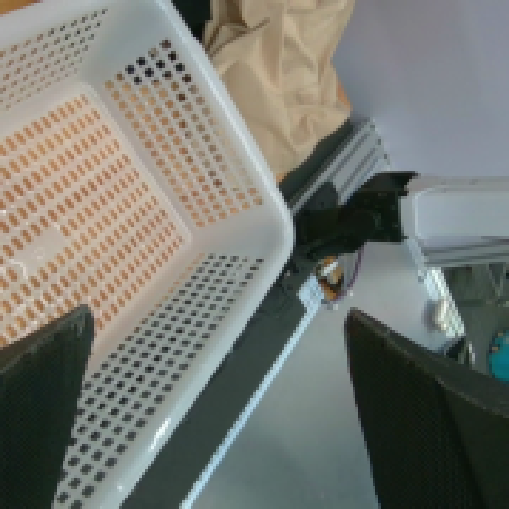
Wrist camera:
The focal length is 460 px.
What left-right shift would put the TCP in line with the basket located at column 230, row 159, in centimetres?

Right 0.7 cm.

